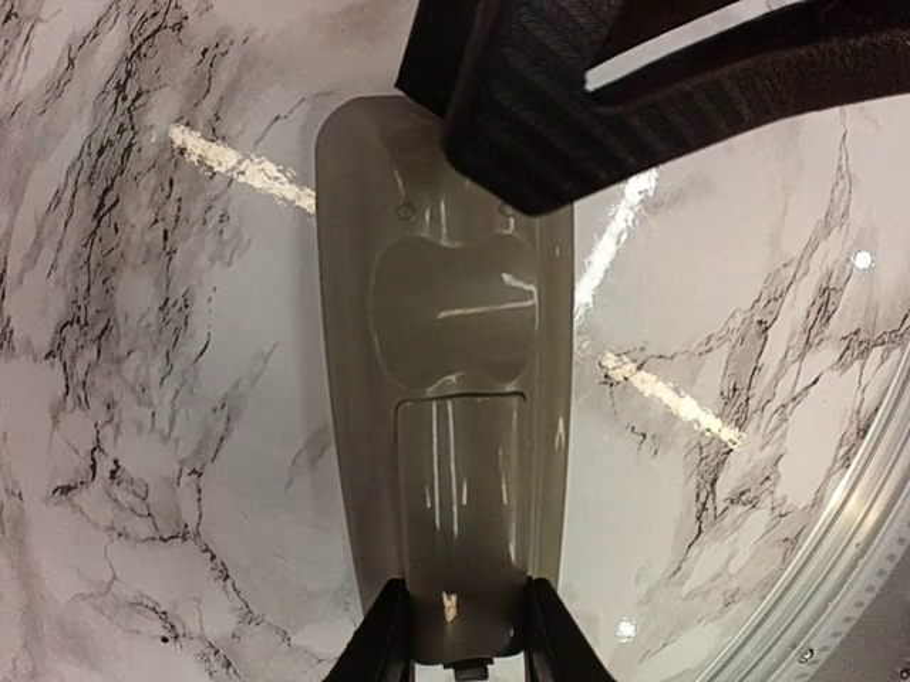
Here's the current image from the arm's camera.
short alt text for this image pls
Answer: Tapered grey-brown plastic object on marble-patterned surface
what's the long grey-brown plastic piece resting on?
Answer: It's on a shiny white surface with dark marble veining.
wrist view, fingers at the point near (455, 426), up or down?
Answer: up
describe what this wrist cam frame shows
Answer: A glossy grey-brown plastic object, long and tapered, lies on a white marble-patterned surface with a ribbed black part overlapping its top end and black gripper fingers at the bottom edge.
